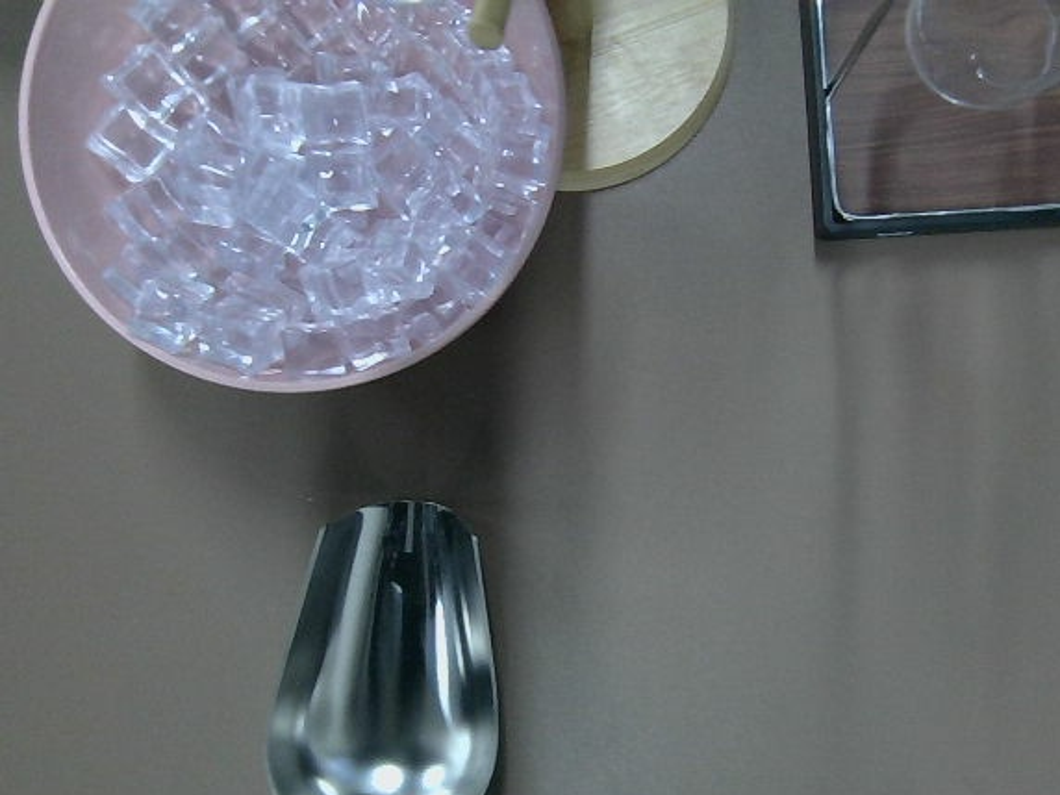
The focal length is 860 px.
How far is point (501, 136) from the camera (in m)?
0.34
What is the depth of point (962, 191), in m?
0.39
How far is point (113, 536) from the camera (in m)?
0.40
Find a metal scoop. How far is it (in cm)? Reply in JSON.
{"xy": [384, 721], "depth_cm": 37.3}
